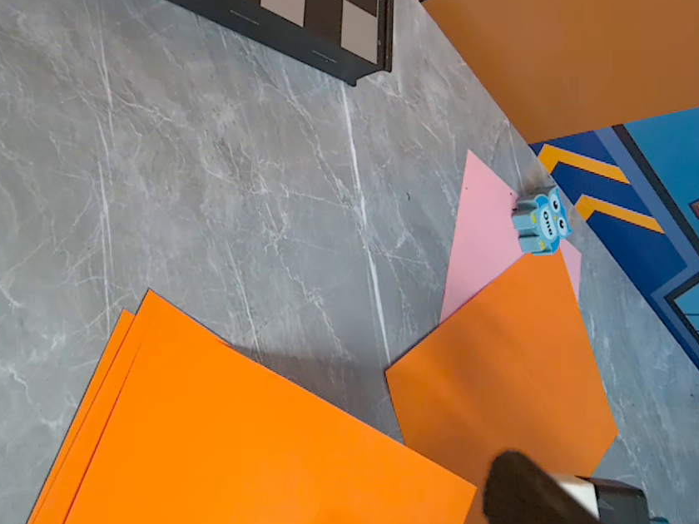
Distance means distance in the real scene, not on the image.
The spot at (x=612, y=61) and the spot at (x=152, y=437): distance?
~482 mm

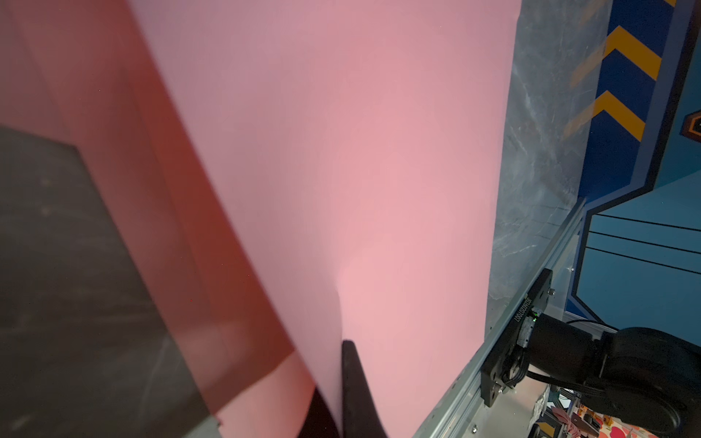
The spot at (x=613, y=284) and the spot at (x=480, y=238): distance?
~549 mm

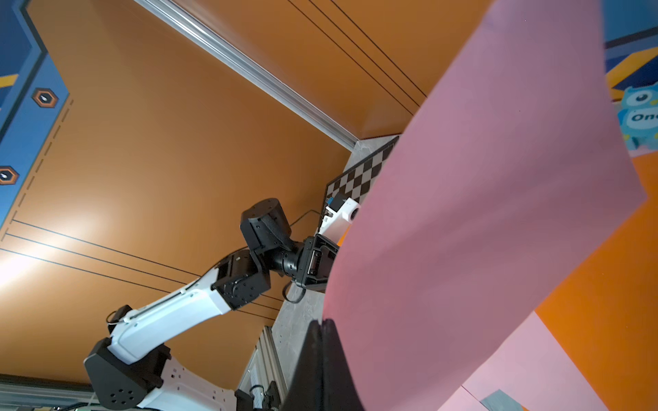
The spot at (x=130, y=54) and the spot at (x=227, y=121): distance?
~274 mm

